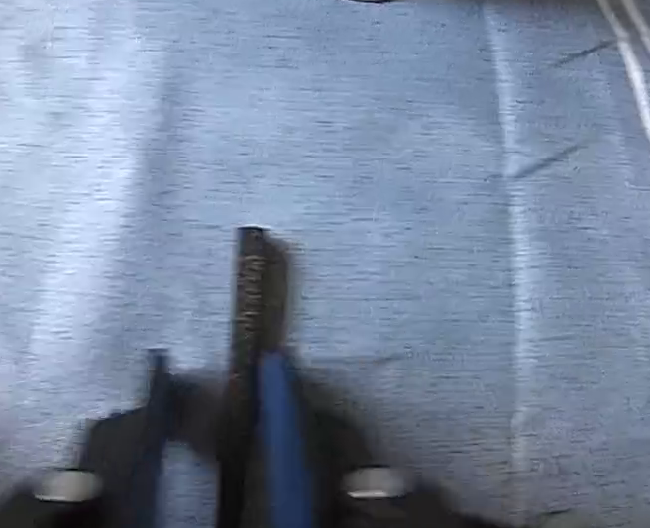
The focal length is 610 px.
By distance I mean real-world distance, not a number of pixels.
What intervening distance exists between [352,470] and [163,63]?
0.397 ft

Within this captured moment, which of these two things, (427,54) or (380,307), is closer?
(380,307)

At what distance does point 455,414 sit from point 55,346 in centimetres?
9.1

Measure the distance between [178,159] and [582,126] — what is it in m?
0.116

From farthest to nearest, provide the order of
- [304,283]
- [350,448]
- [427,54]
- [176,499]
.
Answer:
1. [427,54]
2. [304,283]
3. [176,499]
4. [350,448]

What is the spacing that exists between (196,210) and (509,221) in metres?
0.079

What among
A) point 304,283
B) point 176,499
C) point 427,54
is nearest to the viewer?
point 176,499

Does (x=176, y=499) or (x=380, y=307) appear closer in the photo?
(x=176, y=499)

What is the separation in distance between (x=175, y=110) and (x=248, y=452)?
88mm

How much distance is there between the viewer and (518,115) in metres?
0.165

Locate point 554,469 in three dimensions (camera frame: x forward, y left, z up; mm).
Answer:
(131, -55, -48)

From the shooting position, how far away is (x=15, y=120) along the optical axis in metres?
0.147

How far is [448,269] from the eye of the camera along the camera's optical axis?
146 millimetres

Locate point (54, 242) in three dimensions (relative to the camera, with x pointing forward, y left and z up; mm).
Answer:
(136, 64, 5)

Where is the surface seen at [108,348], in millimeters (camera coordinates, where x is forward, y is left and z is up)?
(129, 48, -19)

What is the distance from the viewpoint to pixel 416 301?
5.60 inches

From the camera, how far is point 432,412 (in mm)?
133

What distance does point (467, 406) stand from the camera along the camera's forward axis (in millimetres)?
135

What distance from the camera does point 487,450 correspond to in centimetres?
13.2

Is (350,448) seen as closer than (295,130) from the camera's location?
Yes

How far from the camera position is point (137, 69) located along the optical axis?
0.156m

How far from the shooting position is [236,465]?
12.3 centimetres

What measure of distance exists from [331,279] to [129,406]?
0.177ft
